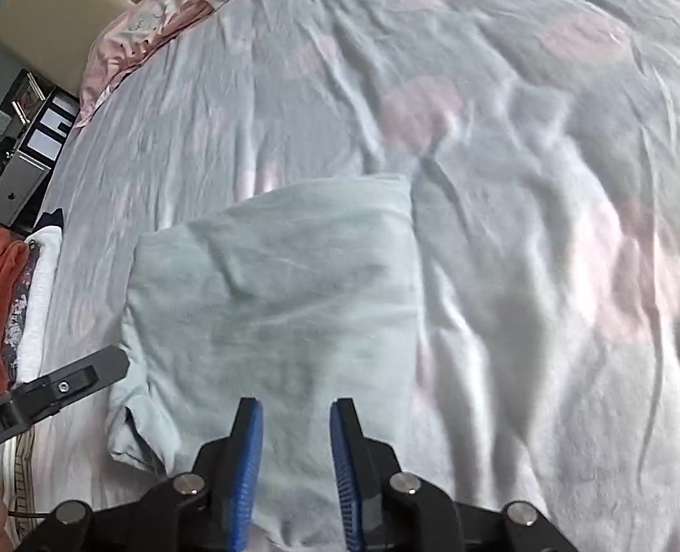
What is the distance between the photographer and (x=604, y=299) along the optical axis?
15.6cm

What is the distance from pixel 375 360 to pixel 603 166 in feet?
0.546

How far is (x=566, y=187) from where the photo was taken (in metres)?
0.186

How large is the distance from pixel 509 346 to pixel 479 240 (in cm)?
6.0

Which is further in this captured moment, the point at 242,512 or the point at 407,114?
the point at 407,114

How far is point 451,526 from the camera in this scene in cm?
6.2

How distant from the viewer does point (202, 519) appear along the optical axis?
6.3 centimetres

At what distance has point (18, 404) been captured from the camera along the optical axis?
0.399ft

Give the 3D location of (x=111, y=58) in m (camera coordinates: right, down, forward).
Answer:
(-0.595, -0.612, 0.813)

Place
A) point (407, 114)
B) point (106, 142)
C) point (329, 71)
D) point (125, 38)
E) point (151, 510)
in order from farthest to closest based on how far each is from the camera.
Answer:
point (125, 38) > point (106, 142) > point (329, 71) > point (407, 114) > point (151, 510)

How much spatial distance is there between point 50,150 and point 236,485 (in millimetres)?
1456

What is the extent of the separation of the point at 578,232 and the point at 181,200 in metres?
0.362

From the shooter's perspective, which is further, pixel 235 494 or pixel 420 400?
pixel 420 400

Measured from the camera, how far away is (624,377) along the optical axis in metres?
0.137

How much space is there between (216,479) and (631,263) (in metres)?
0.195

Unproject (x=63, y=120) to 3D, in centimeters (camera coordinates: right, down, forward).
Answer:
(-100.1, -61.1, 111.0)

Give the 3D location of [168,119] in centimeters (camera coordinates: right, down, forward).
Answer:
(-24.6, -23.8, 50.8)

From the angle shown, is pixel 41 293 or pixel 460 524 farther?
pixel 41 293

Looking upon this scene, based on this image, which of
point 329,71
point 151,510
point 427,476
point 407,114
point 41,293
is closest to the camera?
point 151,510

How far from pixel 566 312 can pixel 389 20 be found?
323mm

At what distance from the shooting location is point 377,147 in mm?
268

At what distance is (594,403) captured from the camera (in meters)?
0.141

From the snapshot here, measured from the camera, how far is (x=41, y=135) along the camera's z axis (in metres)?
1.016
